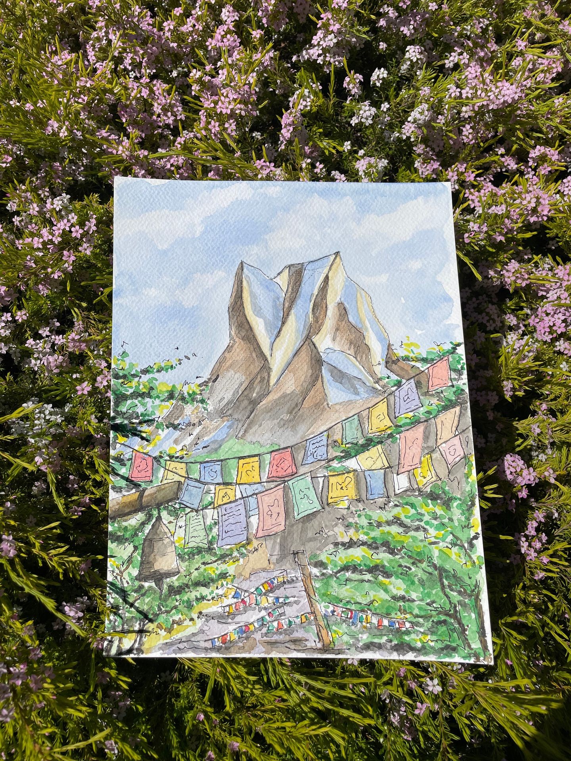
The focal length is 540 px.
the textured watercolor paper depth value: 0.344 m.
pixel (x=500, y=342) z distance from camera: 0.418 m.
measured depth of pixel (x=524, y=338): 0.419 m.
depth reading for pixel (x=303, y=500): 0.336 m.
pixel (x=211, y=578) depth (from camera): 0.329 m.
est. distance pixel (x=524, y=338) to the textured watercolor paper @ (x=292, y=425): 0.205 m.
